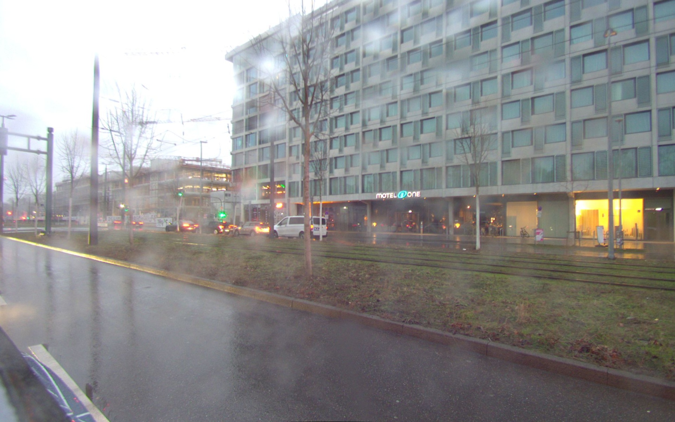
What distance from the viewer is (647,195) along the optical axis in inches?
1155

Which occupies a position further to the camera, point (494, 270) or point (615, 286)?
point (494, 270)

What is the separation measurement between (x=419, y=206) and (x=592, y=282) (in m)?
36.4

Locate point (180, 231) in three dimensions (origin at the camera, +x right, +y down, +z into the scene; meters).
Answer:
(-15.63, 2.19, 36.06)

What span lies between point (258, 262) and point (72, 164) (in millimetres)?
17169

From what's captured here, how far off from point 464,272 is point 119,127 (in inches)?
551

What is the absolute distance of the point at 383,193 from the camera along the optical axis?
43.6m

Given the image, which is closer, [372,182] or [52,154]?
[52,154]

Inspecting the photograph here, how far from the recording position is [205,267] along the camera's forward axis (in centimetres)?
930

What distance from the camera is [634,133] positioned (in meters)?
28.3

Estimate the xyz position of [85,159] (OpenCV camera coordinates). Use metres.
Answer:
(-15.04, -2.99, 21.35)

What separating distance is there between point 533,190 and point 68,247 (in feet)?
117

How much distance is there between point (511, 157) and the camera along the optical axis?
34252mm

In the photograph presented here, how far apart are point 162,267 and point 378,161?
37.5 meters

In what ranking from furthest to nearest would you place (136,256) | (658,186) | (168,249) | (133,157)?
(658,186) > (168,249) > (133,157) > (136,256)

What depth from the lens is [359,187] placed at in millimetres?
46260

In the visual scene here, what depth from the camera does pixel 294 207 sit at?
57424 millimetres

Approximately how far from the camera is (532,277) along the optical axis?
24.6ft

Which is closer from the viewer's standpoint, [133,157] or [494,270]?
[494,270]

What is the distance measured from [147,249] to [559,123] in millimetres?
34419

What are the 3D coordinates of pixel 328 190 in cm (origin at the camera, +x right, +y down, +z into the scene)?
(-60, -275, 4991)

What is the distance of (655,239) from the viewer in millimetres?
28930

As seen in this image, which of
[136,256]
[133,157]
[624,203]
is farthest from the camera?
[624,203]
